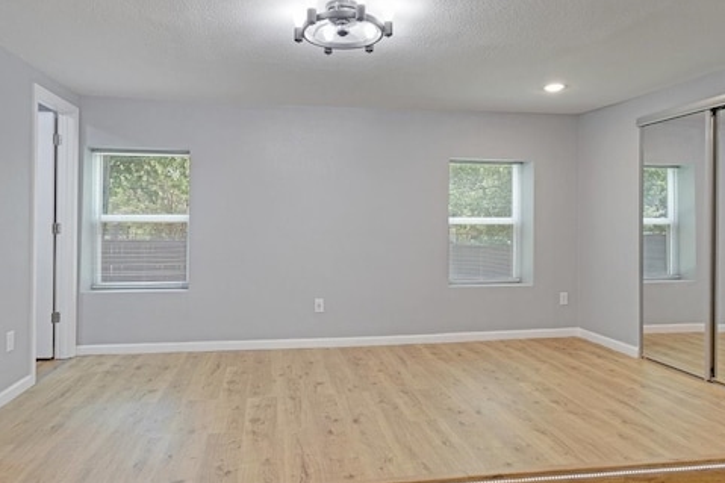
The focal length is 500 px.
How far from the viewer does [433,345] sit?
4819 mm

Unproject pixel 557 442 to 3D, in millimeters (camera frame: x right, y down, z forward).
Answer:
(1018, 1052, 2710)

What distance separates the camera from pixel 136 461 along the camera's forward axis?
241 cm

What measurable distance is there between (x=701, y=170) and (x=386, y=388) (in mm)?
2859

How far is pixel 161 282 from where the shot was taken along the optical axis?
4516mm

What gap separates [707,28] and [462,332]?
3.15 m

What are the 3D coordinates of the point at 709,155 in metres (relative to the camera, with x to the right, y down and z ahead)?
(2.54, -0.64, 3.79)

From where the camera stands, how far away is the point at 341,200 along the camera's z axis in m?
4.72

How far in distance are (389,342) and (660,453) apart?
2.57m

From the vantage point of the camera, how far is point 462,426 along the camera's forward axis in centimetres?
291

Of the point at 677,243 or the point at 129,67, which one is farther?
the point at 677,243

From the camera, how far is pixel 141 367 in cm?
397

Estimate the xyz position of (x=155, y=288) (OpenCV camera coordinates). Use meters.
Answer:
(-1.89, 0.42, 4.46)

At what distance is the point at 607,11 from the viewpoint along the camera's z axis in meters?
2.54

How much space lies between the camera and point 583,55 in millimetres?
3225

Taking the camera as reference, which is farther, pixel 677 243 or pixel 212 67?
pixel 677 243

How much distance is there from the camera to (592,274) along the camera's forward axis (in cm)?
502

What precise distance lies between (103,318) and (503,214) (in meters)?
3.96

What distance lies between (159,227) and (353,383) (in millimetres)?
2294

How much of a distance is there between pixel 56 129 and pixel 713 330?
212 inches

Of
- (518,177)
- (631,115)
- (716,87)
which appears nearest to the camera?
(716,87)

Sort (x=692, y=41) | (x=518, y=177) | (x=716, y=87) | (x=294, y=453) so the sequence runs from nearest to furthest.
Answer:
(x=294, y=453)
(x=692, y=41)
(x=716, y=87)
(x=518, y=177)
